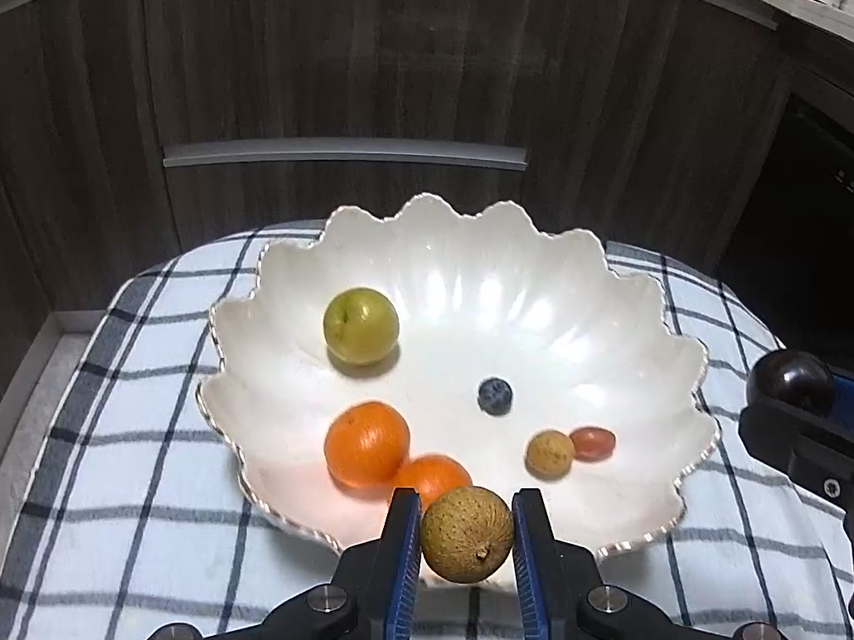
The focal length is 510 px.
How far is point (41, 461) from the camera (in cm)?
23.3
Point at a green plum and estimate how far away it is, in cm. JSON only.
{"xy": [362, 325], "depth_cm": 29.5}
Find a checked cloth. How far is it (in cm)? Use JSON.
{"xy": [83, 474], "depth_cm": 23.9}
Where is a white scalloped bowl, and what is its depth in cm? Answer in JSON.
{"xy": [647, 341], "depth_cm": 31.7}
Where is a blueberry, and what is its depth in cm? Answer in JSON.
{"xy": [495, 395], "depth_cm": 30.5}
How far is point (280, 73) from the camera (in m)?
0.592
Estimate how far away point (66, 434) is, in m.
0.251
